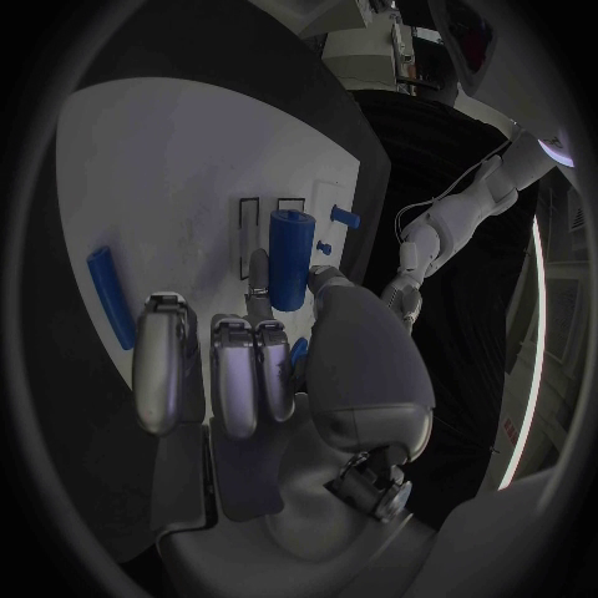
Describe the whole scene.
A grey robotic hand holds a blue cylinder above a white surface, where other blue pieces and dark rectangular outlines can be seen. Another robot arm is off to the right in front of black fabric. The view is dim and has the curved look of a fisheye lens.
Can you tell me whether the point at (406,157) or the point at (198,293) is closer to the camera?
point at (198,293)
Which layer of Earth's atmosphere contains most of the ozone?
The stratosphere
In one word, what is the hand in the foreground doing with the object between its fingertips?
Grasping
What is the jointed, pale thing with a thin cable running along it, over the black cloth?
A robot arm
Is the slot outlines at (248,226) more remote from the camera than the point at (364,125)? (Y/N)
N
